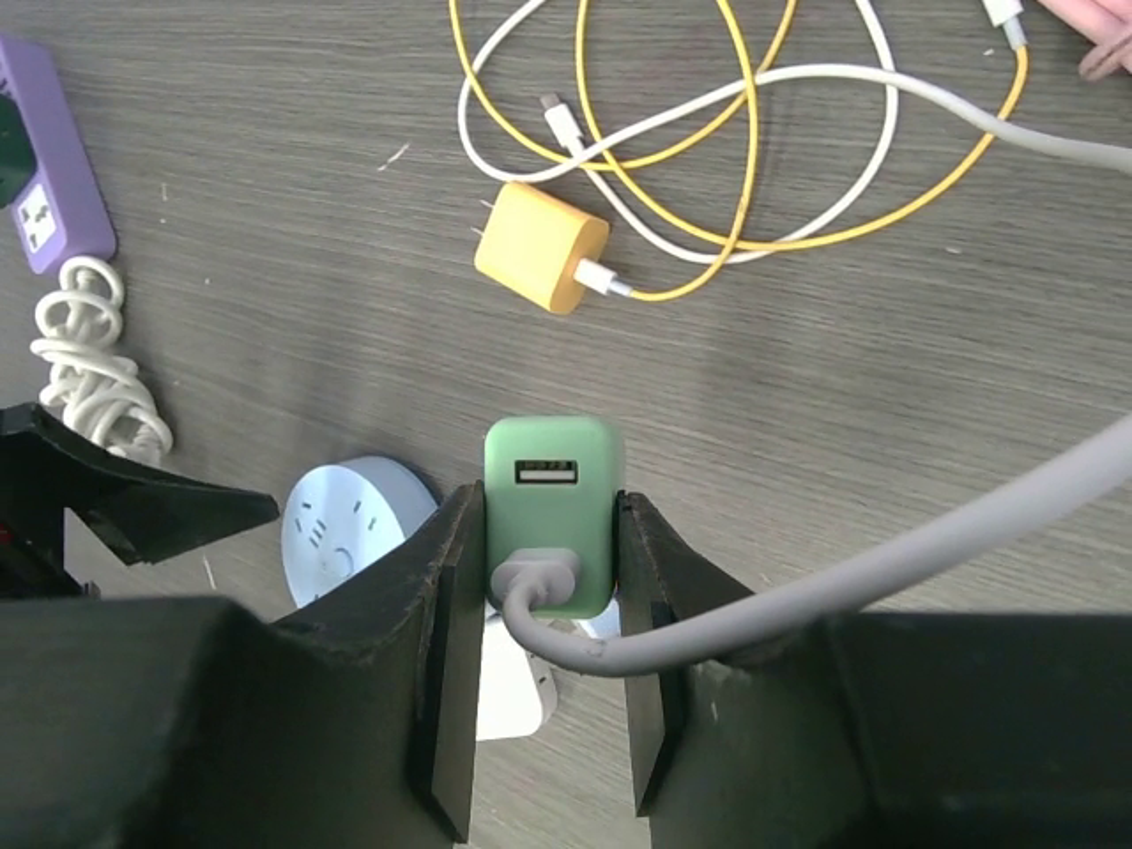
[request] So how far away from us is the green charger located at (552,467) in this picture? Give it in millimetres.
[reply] Roughly 129 millimetres.
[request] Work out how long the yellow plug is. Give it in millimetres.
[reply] My estimate is 60 millimetres.
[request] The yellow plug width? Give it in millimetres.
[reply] roughly 39 millimetres
